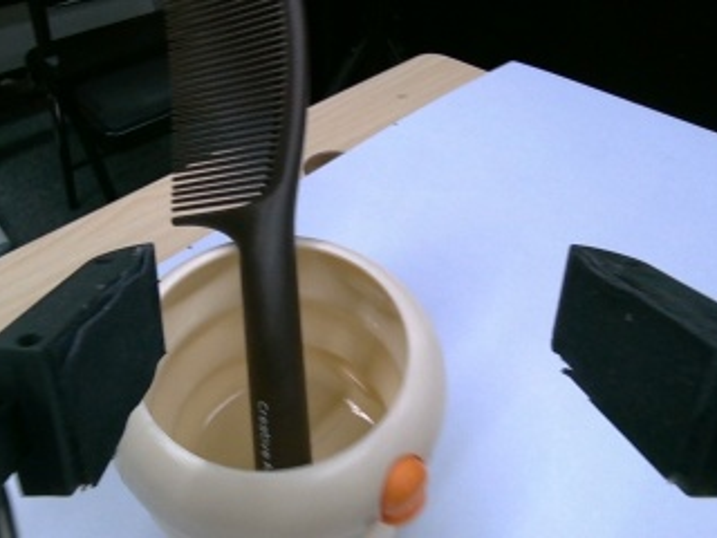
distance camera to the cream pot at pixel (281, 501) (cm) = 11.2
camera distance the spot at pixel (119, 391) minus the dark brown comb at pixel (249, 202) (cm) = -5.2
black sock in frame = No.
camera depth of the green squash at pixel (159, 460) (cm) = Green squash not visible.
